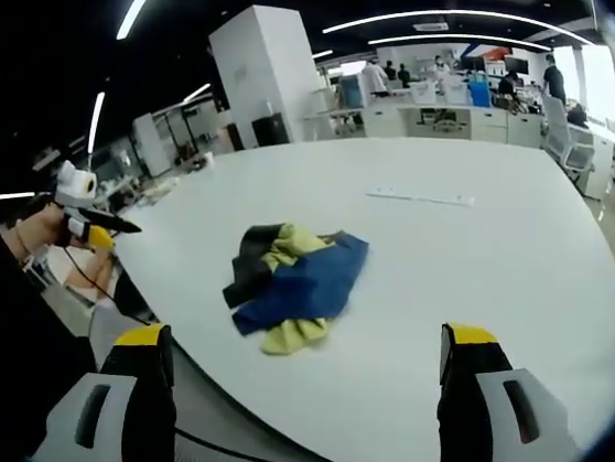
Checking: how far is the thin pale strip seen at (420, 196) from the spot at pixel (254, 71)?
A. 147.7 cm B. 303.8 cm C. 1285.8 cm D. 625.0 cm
B. 303.8 cm
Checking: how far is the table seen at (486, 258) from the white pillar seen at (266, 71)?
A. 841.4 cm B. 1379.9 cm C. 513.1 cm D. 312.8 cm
D. 312.8 cm
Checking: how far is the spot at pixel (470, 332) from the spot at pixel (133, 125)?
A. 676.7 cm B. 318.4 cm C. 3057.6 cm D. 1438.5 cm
A. 676.7 cm
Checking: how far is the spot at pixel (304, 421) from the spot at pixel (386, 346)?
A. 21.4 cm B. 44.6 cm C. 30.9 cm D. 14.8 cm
D. 14.8 cm
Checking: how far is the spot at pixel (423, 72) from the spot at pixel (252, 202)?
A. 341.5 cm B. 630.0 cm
B. 630.0 cm
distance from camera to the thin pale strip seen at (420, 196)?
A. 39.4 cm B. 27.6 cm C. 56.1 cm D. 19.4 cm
C. 56.1 cm
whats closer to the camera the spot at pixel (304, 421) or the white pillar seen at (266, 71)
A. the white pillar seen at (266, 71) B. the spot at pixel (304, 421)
B. the spot at pixel (304, 421)
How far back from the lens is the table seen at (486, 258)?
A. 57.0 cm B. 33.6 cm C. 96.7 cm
B. 33.6 cm
